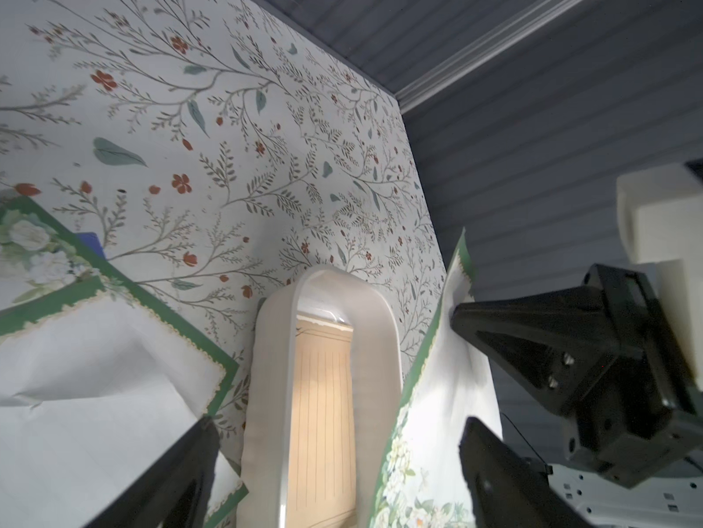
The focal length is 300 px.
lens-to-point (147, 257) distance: 20.4 centimeters.
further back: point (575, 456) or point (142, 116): Point (142, 116).
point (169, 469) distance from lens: 7.0 centimeters.
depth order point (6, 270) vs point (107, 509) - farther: Point (6, 270).
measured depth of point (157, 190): 21.9 centimeters.
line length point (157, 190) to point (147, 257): 5.0 centimeters.
